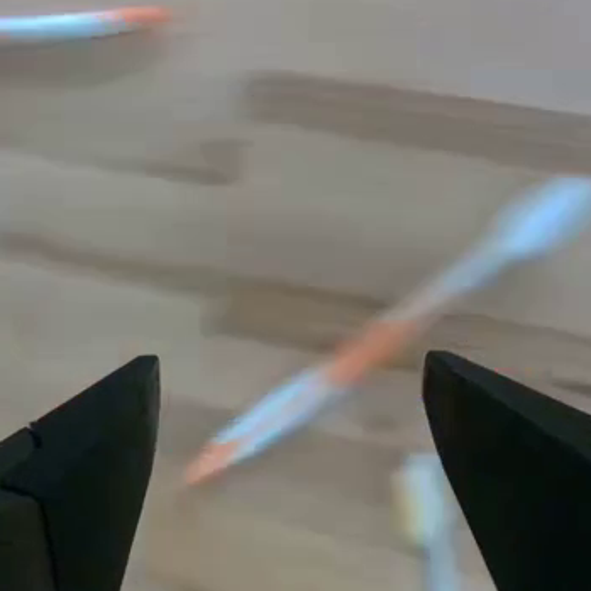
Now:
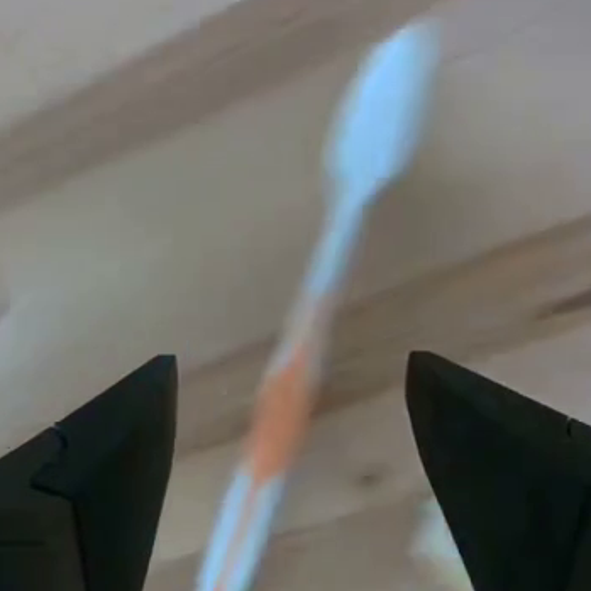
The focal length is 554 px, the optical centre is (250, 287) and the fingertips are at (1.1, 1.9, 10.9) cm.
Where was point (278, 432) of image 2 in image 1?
[358, 362]
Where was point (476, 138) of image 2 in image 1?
[581, 260]
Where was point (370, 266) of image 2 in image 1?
[475, 294]
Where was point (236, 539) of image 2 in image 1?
[273, 416]
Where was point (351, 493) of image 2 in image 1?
[357, 427]
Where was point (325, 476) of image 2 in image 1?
[353, 407]
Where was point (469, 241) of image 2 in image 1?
[539, 315]
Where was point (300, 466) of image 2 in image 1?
[354, 391]
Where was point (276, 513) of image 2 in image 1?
[311, 414]
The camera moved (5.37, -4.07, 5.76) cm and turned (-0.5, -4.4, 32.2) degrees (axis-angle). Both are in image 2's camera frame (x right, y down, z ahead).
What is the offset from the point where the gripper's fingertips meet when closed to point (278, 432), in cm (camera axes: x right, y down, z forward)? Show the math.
In image 1: (358, 362)
Lens distortion: small
Without the rotation = (358, 362) rotated by (0.5, 4.4, -32.2) degrees = (423, 277)
Parallax in y = 277 - 432 = -155 px
Pixels from centre = 277 - 287 = -10 px
Depth = (focal length · move down - pixels from centre · move ahead) / parallax = (554 · (-4.07) - (-10) · 5.76) / (-155) = (-2254.78 - (-57.6)) / (-155) = -2197.18 / (-155) = 14.2 cm
Right of the camera = (x - centre x) · depth / focal length = (278 - 250) · 14.2 / 554 = 0.7 cm
Down from the camera = (y - centre y) · depth / focal length = (432 - 287) · 14.2 / 554 = 3.7 cm
Offset = (right, down, depth) - fingertips = (0.7, 3.7, 14.2) - (1.1, 1.9, 10.9) = (-0.4, 1.8, 3.3) cm
Is that point where the fingertips would close? no
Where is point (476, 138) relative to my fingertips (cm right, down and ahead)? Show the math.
In image 1: (581, 260)
Lens distortion: small
Without the rotation = (581, 260) rotated by (0.5, 4.4, -32.2) degrees = (569, 61)
Parallax in x = 569 - 476 = 93 px
Pixels from centre = 569 - 250 = 319 px
Depth = (focal length · move right - pixels from centre · move ahead) / parallax = (554 · 5.37 - 319 · 5.76) / 93 = (2974.98 - 1837.44) / 93 = 1137.54 / 93 = 12.2 cm
Right of the camera = (x - centre x) · depth / focal length = (476 - 250) · 12.2 / 554 = 5.0 cm
Down from the camera = (y - centre y) · depth / focal length = (138 - 287) · 12.2 / 554 = -3.3 cm
Offset = (right, down, depth) - fingertips = (5.0, -3.3, 12.2) - (1.1, 1.9, 10.9) = (3.9, -5.2, 1.3) cm
Is that point where the fingertips would close? no
